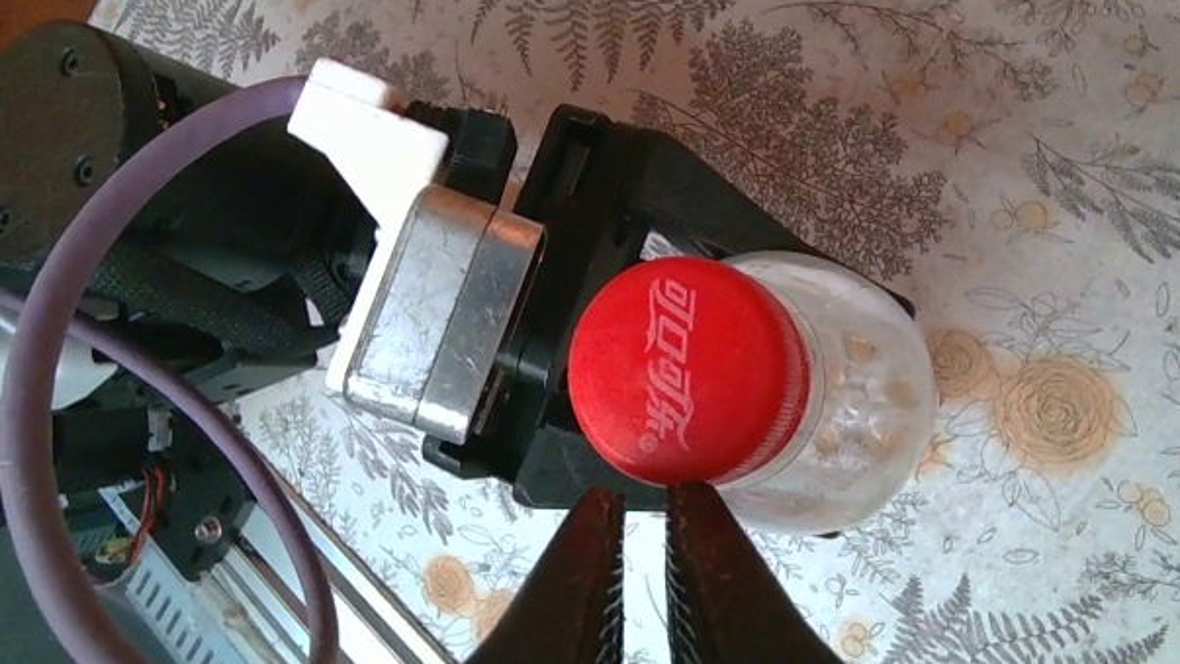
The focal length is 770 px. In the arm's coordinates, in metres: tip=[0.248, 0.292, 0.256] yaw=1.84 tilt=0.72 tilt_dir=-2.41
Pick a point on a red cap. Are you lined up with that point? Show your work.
Red cap: pixel (685, 371)
Where the gripper would land, going straight down: (855, 428)
Gap right in the picture ≈ 0.005 m (as if seen from straight overhead; perspective puts the point's pixel left of the landing spot)
Gap up in the picture ≈ 0.019 m
Picture right, in the arm's axes = (cos(yaw), sin(yaw)) = (cos(1.84), sin(1.84)) = (-0.266, 0.964)
Picture up, in the arm's axes = (-sin(yaw), cos(yaw)) = (-0.964, -0.266)
Move = gap right × picture right + gap up × picture up = 0.005 × (-0.266, 0.964) + 0.019 × (-0.964, -0.266) = (-0.020, 0.000) m
Goal = tip + move = (0.248, 0.292) + (-0.020, 0.000) = (0.228, 0.292) m
Distance to move = √((-0.020)² + 0.000²) = 0.02000 m
Lined up (within 0.02 m)? 0.02000 ≥ 0.02, so no
